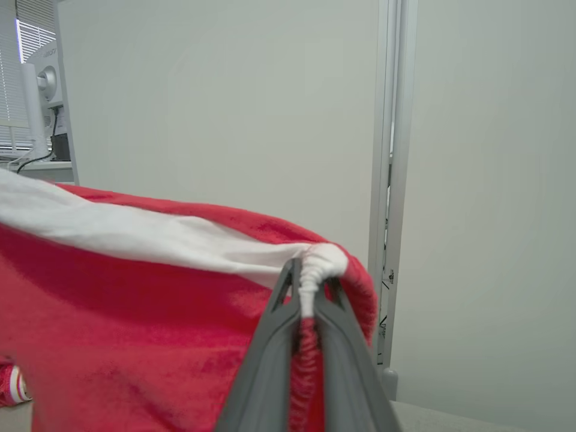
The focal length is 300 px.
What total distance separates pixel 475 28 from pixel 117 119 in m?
0.848

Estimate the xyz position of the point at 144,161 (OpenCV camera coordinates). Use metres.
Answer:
(-0.381, -0.143, 0.817)

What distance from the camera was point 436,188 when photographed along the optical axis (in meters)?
0.606

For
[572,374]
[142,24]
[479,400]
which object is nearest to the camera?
[572,374]

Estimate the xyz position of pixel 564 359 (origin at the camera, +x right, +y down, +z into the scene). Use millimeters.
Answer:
(561, 289, 530)

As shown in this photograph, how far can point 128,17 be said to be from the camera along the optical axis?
747 mm

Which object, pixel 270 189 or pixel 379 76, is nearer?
pixel 379 76

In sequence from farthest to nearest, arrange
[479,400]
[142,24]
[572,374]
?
1. [142,24]
2. [479,400]
3. [572,374]

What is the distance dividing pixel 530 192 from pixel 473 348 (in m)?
0.348

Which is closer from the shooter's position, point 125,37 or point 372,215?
point 372,215

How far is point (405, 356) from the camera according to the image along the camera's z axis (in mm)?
663

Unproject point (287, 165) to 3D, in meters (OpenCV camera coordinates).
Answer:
(-0.001, -0.122, 0.730)

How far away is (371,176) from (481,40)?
12.52 inches

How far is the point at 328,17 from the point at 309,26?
4.4cm

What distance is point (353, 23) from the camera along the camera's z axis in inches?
24.92

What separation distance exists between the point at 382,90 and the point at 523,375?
2.215ft

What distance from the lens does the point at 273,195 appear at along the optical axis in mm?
752

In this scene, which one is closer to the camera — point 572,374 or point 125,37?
point 572,374

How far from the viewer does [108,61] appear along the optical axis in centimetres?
77.9

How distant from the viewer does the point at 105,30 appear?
0.765m

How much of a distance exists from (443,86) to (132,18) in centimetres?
72.8

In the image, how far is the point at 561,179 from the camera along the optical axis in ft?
1.684

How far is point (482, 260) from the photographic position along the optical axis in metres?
0.581
